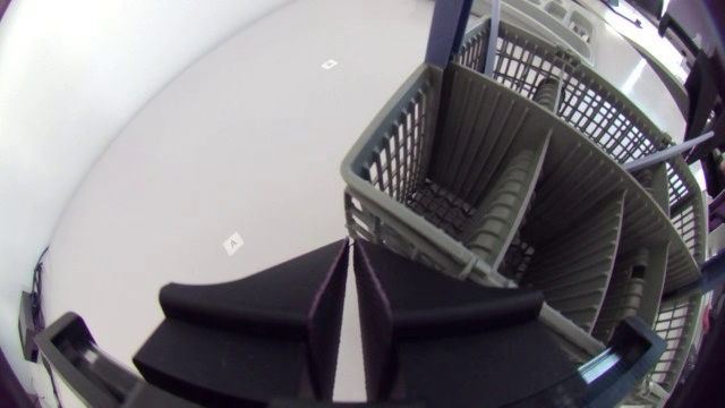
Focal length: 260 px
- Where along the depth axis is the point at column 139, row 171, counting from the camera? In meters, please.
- 0.268 m.
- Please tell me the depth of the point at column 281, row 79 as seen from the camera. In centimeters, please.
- 29.6 cm.
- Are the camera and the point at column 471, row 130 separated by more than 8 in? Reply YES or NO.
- NO.
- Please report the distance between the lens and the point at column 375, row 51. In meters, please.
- 0.297 m.
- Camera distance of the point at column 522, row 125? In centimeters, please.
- 10.5 cm.
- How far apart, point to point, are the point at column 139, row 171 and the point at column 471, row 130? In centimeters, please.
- 38.8 cm.
